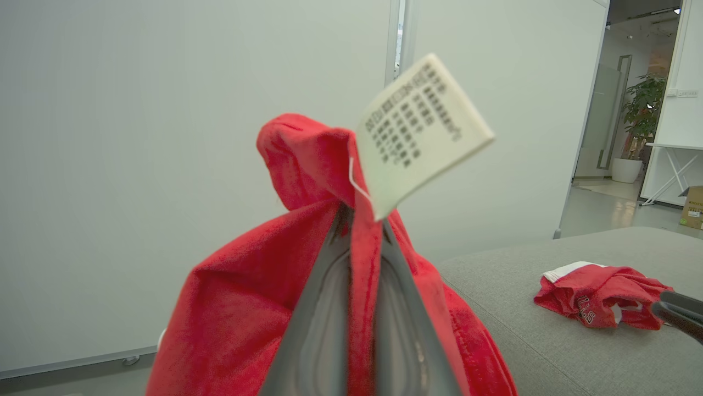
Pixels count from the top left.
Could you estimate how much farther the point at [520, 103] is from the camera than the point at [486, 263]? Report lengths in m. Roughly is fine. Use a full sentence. Along the optical axis, the point at [520, 103] is offset behind the point at [486, 263] by 0.35 metres.
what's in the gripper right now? It's gripping a piece of red fabric with a white printed tag sticking out.
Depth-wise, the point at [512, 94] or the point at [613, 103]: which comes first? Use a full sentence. Of the point at [512, 94] and the point at [613, 103], the lower depth value goes to the point at [512, 94].
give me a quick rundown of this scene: A gripper is in the foreground with red cloth in its jaws, against a plain pale wall or partition. Another red and white item lies crumpled off to the right, near the tip of a dark object at the image edge. Past an opening in the background there's a green potted plant, a white-topped table and part of a cardboard box.
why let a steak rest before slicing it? Resting helps the meat hold on to its juices, so less runs out when you cut it.
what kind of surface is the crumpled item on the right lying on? It's lying on a grey, fabric-looking padded surface.
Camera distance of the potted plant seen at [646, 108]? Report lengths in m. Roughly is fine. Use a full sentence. In camera coordinates, the potted plant seen at [646, 108] has a depth of 3.23 metres.
